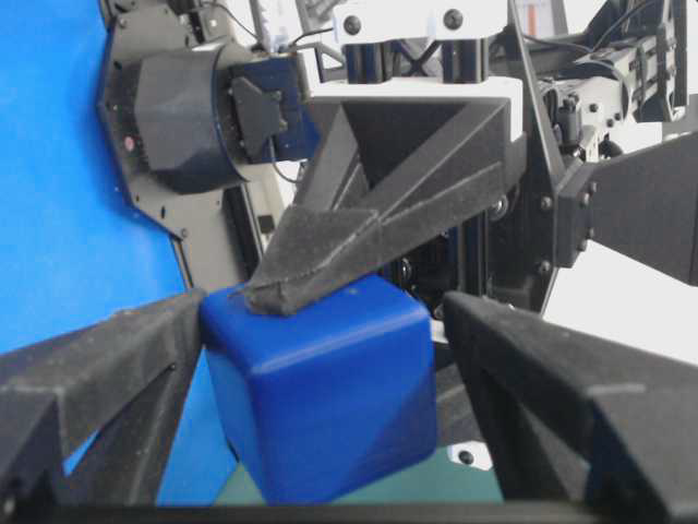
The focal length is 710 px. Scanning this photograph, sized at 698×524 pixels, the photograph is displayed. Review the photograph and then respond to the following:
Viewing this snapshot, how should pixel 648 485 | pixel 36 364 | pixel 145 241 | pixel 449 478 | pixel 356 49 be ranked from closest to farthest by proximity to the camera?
1. pixel 648 485
2. pixel 36 364
3. pixel 356 49
4. pixel 145 241
5. pixel 449 478

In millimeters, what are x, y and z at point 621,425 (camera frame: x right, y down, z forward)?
(31, 17, 80)

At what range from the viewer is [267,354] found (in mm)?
129

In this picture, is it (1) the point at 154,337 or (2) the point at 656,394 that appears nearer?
(2) the point at 656,394

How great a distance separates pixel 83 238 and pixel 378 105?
40.1cm

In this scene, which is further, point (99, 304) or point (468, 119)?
point (99, 304)

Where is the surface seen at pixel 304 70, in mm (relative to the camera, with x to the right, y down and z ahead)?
(-32, -165, 581)

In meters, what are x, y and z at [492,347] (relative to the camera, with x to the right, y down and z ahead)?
(0.026, 0.014, 0.126)

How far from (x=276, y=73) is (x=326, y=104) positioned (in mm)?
402

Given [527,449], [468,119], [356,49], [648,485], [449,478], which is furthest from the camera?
[449,478]

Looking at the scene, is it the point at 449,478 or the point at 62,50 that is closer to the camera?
the point at 62,50

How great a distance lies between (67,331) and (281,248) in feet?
1.346

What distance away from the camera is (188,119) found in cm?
57.3

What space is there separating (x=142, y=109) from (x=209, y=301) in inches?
18.53

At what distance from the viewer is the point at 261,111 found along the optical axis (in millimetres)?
589

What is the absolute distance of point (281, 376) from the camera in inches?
5.03

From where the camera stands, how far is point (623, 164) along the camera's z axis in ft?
0.786

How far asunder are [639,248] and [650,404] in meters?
0.172

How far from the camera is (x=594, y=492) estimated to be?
0.090 m

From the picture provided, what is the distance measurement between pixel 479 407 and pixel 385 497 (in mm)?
584

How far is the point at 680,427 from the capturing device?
0.080 m

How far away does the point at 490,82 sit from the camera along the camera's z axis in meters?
0.198

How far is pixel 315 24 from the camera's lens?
120.5 cm
